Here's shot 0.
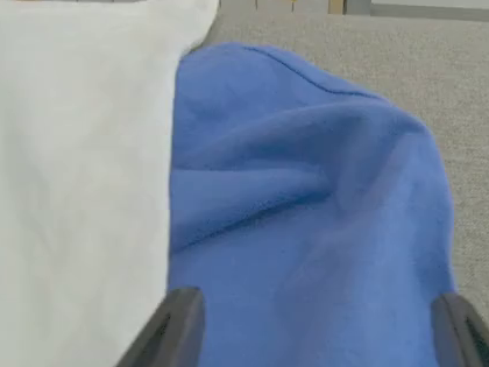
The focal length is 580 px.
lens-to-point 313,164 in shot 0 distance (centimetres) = 17
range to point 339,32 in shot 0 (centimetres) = 29
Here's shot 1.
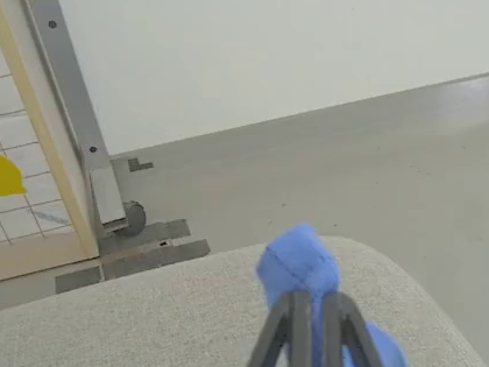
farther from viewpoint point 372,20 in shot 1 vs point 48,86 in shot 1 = point 372,20 in shot 1
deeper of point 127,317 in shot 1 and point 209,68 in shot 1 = point 209,68 in shot 1
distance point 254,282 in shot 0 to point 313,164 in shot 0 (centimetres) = 4
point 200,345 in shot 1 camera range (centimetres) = 37
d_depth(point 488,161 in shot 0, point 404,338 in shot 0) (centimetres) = 8
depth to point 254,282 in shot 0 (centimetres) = 15
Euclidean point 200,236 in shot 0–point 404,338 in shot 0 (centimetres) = 7
